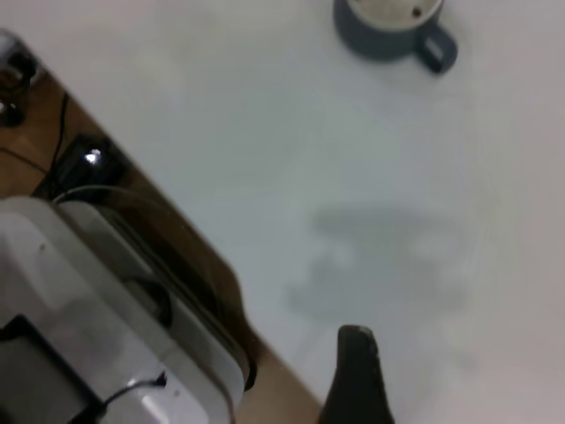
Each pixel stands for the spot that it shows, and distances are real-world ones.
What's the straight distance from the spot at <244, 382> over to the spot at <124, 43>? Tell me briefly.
33.4 inches or so.

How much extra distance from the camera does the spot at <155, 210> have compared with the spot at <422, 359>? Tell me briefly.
33.5 inches farther.

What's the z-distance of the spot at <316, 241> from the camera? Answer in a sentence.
It's 20.3 inches away.

